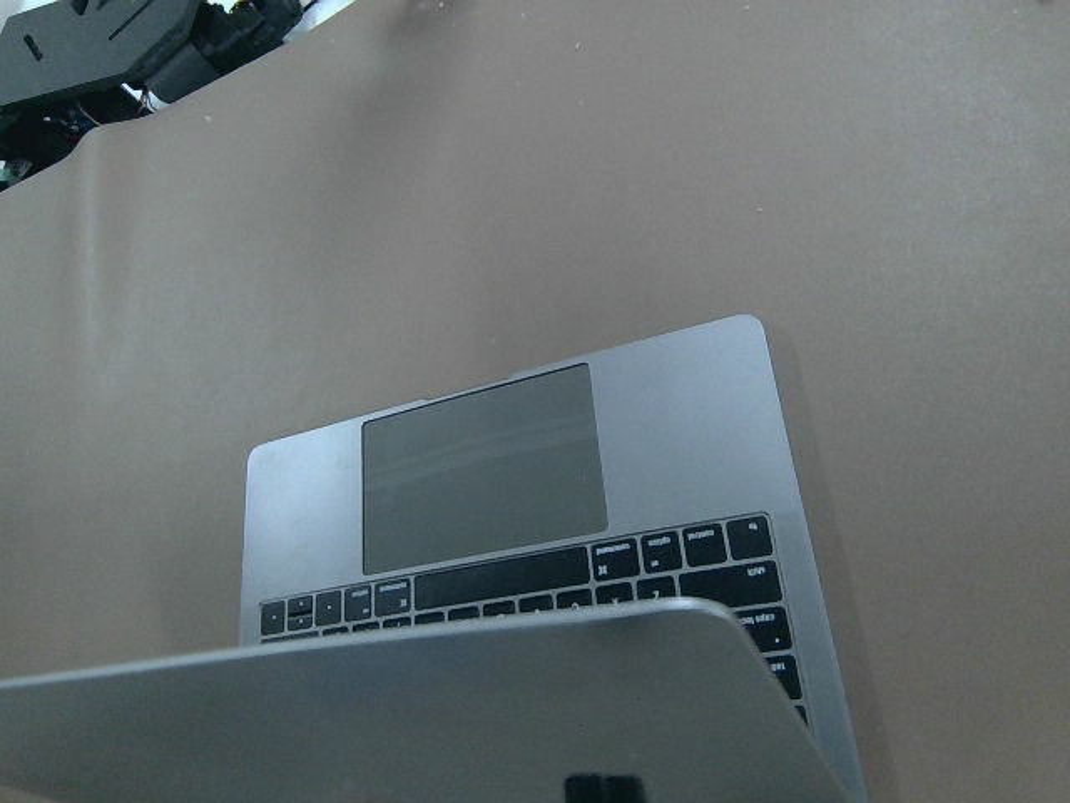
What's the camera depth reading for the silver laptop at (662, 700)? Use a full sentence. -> The distance from the camera to the silver laptop at (662, 700) is 15 cm.
